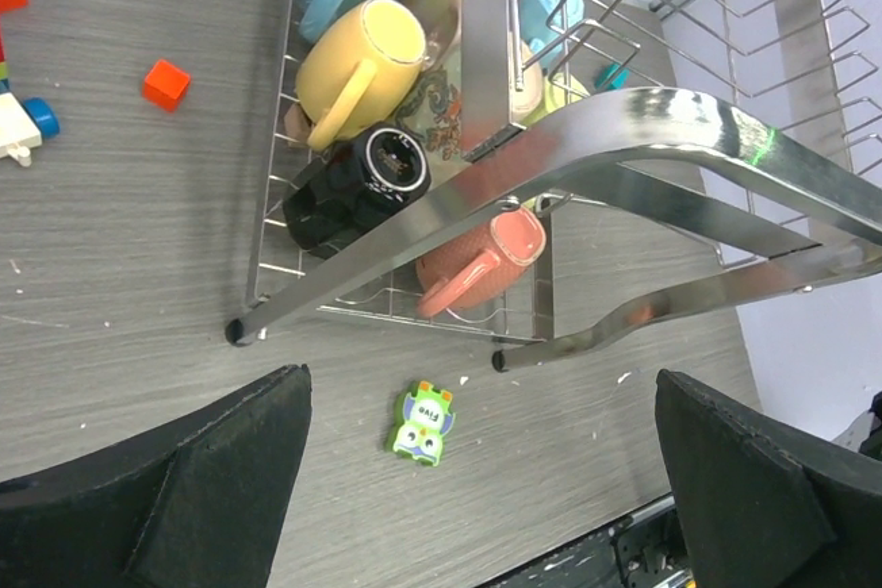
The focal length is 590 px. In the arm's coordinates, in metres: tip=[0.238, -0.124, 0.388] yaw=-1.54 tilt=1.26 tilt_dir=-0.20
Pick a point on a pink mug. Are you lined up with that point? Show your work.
Pink mug: at (476, 265)
Going straight down, the gripper lands at: (206, 452)
Gap right in the image: about 0.154 m
Gap up in the image: about 0.141 m
Image right, in the arm's axes = (cos(yaw), sin(yaw)) = (cos(-1.54), sin(-1.54)) = (0.031, -1.000)
Image up, in the arm's axes = (-sin(yaw), cos(yaw)) = (1.000, 0.031)
Move = gap right * image right + gap up * image up = 0.154 * (0.031, -1.000) + 0.141 * (1.000, 0.031) = (0.146, -0.150) m
New position = tip + move = (0.238, -0.124) + (0.146, -0.150) = (0.384, -0.274) m
Length of the move = sqrt(0.146^2 + (-0.150)^2) = 0.209 m
Lined up (within 0.02 m)? 0.209 >= 0.02, so no
